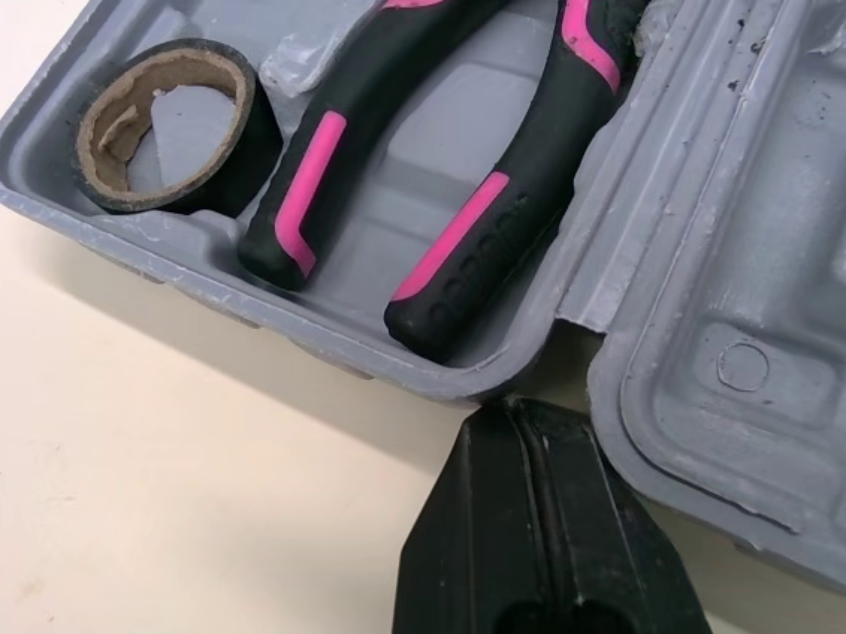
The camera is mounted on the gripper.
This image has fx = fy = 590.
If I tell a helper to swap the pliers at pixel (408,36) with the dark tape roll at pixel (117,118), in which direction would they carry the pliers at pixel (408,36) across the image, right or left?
left
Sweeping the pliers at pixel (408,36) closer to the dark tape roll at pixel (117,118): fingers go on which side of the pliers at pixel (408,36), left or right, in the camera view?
right
